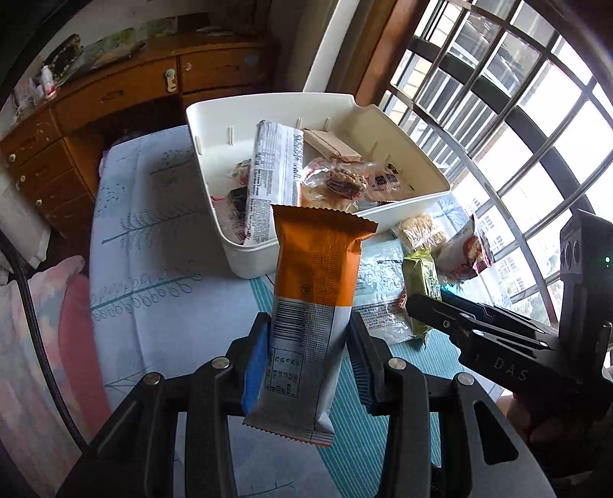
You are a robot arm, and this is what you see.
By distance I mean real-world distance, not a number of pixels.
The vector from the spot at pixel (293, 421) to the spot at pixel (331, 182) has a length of 248 mm.
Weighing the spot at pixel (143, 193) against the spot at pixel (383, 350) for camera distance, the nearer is the spot at pixel (383, 350).
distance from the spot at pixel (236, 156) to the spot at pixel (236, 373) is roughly 328 mm
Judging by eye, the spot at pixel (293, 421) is 103 mm from the camera.
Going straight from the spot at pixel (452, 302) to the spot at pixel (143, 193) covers 387 mm.
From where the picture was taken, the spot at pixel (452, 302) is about 173 mm away.
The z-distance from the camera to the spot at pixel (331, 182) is 271 mm.
